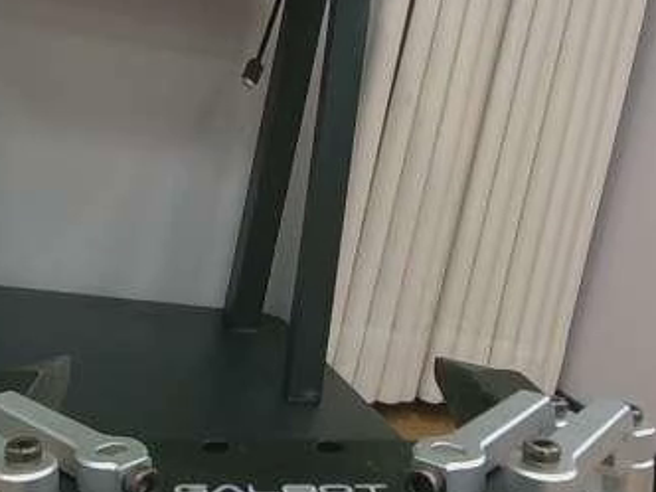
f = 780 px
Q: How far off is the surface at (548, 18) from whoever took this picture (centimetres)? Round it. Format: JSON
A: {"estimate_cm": 102}
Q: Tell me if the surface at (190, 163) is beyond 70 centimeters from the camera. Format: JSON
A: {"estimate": true}
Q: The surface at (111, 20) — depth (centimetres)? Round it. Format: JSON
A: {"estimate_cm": 96}
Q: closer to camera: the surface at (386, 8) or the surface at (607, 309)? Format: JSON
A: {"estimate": "surface at (386, 8)"}
